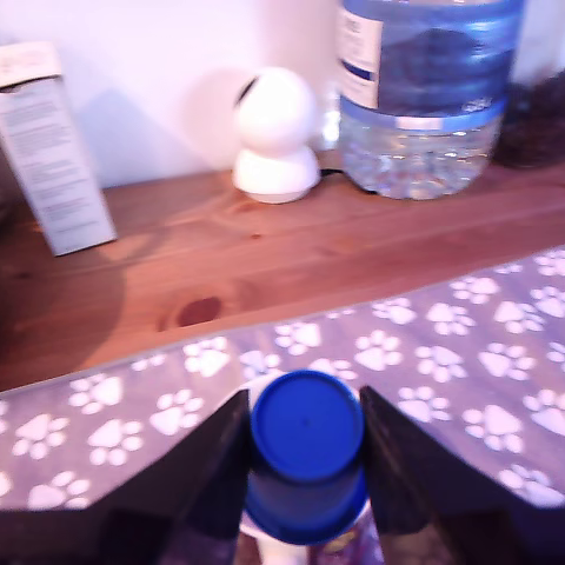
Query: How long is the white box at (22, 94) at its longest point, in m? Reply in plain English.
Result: Estimated 0.163 m.
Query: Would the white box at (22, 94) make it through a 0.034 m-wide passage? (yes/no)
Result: No
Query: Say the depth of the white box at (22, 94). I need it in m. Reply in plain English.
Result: Maybe 0.361 m.
